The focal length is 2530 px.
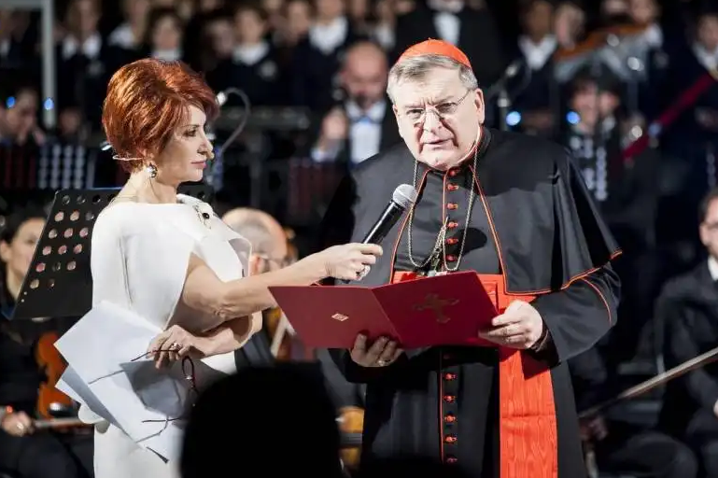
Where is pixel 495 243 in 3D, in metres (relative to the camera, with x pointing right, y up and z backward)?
(0.38, -0.01, -7.03)

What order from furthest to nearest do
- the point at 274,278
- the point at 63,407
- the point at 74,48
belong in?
1. the point at 74,48
2. the point at 63,407
3. the point at 274,278

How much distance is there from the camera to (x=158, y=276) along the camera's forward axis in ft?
21.8

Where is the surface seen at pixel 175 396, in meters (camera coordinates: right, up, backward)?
(-0.50, -0.43, -6.89)

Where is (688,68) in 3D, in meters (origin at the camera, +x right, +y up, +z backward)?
(2.18, 1.13, -16.75)

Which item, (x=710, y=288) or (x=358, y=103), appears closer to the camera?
(x=710, y=288)

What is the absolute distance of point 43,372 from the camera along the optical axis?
1152 centimetres

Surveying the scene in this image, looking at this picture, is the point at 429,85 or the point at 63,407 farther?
the point at 63,407

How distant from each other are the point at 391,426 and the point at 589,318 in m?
0.64

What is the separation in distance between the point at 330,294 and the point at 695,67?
1072 centimetres

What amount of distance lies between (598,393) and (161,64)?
16.9 ft

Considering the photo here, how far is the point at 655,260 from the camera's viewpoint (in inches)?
547

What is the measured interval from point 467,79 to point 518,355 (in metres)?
0.77

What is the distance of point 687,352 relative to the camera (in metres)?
11.6

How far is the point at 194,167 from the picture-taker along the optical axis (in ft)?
22.3

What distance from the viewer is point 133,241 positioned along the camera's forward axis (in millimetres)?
6634

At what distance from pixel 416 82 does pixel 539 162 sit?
494 millimetres

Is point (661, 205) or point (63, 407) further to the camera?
point (661, 205)

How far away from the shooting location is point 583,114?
50.8 feet

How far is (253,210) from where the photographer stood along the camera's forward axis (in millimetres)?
11205

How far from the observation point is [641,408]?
12.5m

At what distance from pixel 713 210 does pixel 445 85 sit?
5.44 m

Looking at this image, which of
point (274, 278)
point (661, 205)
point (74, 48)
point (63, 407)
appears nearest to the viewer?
point (274, 278)
